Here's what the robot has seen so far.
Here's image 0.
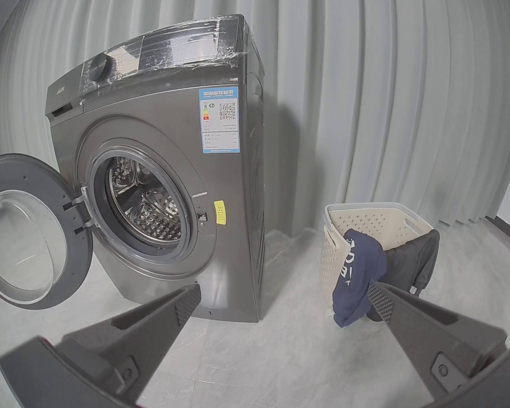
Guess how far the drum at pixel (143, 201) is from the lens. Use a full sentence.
From where the picture was taken, the drum at pixel (143, 201) is about 74.5 cm away.
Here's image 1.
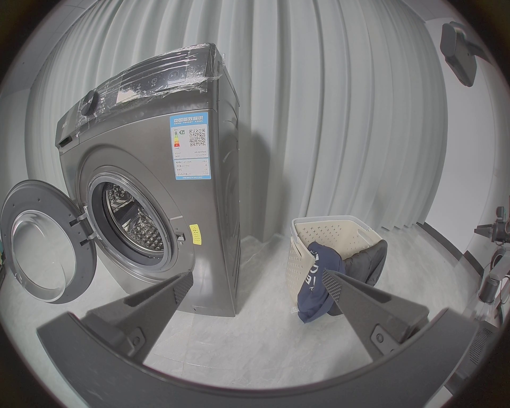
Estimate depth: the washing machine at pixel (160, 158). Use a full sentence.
The z-distance from the camera to the washing machine at pixel (160, 158) is 21.2 cm.
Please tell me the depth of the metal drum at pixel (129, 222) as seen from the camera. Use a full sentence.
The metal drum at pixel (129, 222) appears at a camera distance of 51.1 cm.
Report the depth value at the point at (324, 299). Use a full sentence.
From the look of it, the point at (324, 299) is 34.9 cm from the camera.
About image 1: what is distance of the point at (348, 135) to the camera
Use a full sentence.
The depth of the point at (348, 135) is 72.5 cm.
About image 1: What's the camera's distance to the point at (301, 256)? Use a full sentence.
The point at (301, 256) lies at roughly 46.6 cm from the camera.
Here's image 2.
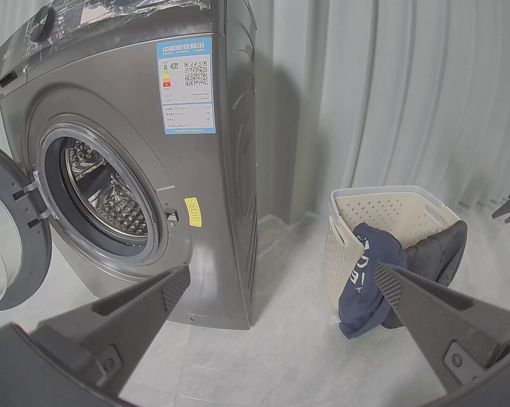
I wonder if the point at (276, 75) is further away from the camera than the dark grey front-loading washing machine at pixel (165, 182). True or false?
true
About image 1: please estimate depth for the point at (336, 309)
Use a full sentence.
The distance between the lens and the point at (336, 309) is 41.8 cm.
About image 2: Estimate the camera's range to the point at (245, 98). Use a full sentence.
Seen from the camera, the point at (245, 98) lies at a depth of 35.7 cm.
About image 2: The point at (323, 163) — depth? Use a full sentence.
From the look of it, the point at (323, 163) is 85.9 cm from the camera.
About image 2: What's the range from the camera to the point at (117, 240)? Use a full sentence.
Looking through the camera, the point at (117, 240) is about 48.0 cm away.
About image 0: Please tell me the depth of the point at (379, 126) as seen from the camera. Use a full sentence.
From the lens, the point at (379, 126) is about 68.6 cm away.
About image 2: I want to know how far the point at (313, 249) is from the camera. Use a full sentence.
From the lens, the point at (313, 249) is about 85.6 cm away.
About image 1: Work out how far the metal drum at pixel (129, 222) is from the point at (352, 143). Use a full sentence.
The straight-line distance between the metal drum at pixel (129, 222) and the point at (352, 143) is 133.8 cm.
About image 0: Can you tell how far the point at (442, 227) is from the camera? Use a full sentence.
The point at (442, 227) sits 91.5 cm from the camera.
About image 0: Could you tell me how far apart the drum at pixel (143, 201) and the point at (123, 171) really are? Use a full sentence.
The distance of the drum at pixel (143, 201) from the point at (123, 171) is about 16.3 cm.
